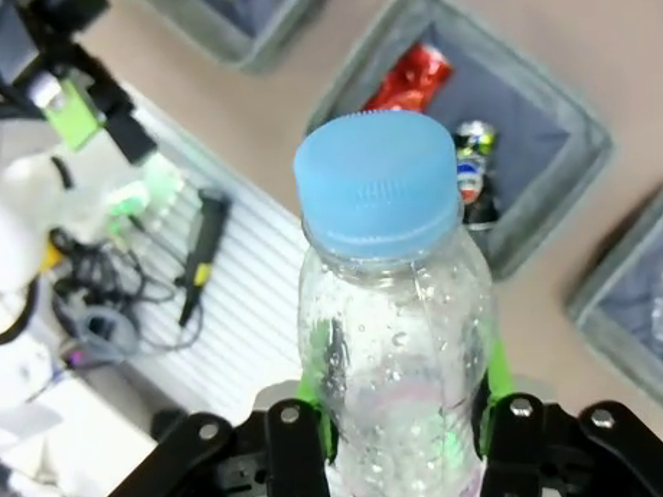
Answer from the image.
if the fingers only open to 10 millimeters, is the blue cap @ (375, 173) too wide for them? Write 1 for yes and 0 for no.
1

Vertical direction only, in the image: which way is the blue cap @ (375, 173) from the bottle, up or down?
Up

